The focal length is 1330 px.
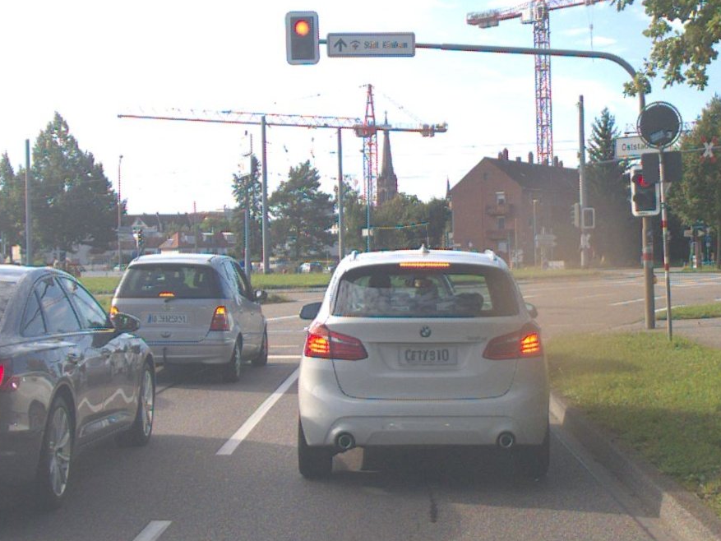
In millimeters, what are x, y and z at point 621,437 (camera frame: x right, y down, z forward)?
(2009, 1223, 10115)

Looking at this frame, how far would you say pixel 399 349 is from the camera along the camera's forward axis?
29.4ft

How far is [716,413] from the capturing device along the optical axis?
10862 millimetres

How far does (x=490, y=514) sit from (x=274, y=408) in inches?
241

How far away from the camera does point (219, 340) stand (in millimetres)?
16438

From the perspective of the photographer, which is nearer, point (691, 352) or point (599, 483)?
point (599, 483)

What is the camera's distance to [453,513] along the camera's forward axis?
8.23 metres

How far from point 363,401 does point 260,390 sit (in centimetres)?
699

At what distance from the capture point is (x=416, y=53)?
26530 millimetres

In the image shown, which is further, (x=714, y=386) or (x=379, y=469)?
(x=714, y=386)

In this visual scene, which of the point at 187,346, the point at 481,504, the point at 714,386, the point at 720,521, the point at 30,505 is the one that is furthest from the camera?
the point at 187,346

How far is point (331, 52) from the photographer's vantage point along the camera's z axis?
26.4 m

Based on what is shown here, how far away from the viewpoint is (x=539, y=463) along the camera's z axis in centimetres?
910

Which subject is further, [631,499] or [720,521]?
[631,499]

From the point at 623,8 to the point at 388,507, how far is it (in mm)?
4300

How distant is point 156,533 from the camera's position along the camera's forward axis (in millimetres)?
7551

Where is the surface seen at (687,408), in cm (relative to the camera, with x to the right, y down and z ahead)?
(279, 112, 1122)

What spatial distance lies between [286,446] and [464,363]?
2.51m

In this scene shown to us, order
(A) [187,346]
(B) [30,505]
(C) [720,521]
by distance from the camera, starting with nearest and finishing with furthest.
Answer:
(C) [720,521] < (B) [30,505] < (A) [187,346]

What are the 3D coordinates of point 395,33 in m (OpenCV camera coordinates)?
(0.70, -4.54, 26.67)

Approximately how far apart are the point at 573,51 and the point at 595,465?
17827mm

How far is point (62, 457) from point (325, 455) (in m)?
1.84

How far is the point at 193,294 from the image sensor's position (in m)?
16.5
